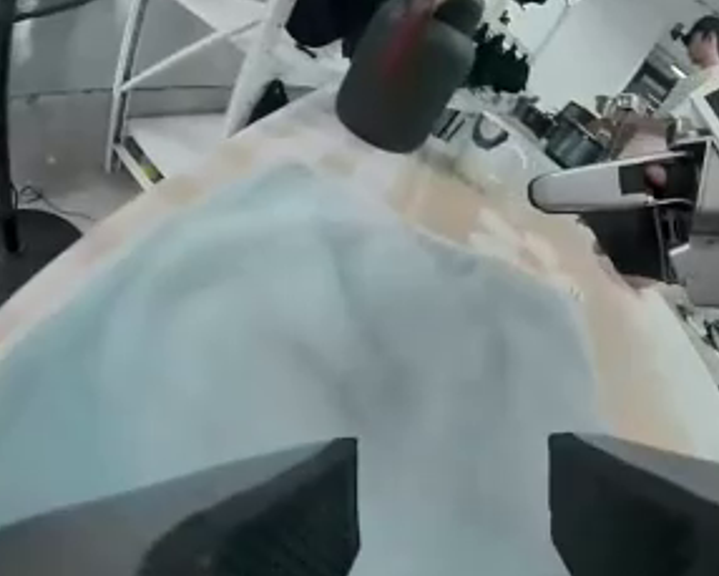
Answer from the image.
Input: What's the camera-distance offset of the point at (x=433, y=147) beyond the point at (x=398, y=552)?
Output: Close to 16.2 in.
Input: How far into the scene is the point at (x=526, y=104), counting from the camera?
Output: Estimated at 73.5 in.
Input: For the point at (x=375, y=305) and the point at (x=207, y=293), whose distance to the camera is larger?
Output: The point at (x=375, y=305), I'd say.
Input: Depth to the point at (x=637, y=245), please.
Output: It's 8.9 in away.
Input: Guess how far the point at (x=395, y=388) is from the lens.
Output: 8.6 in.
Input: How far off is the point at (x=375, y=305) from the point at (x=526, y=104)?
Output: Around 84.1 in, point to point.
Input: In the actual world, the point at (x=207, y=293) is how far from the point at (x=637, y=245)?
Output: ~11.2 in
